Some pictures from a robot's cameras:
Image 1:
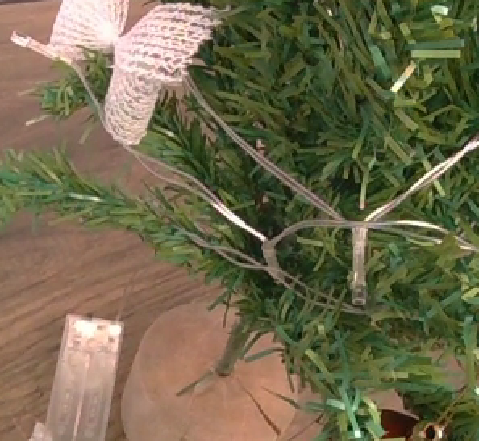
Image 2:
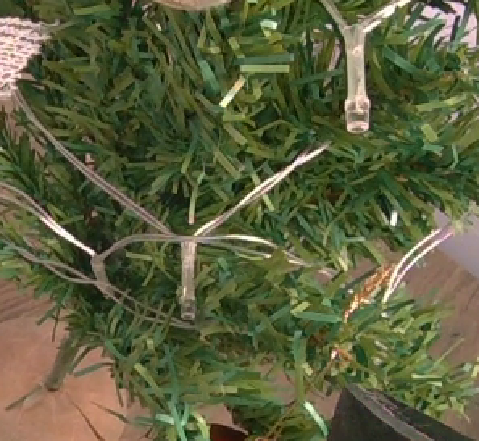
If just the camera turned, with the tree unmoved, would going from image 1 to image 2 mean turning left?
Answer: no
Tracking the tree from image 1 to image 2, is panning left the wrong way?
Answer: no
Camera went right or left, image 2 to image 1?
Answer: left
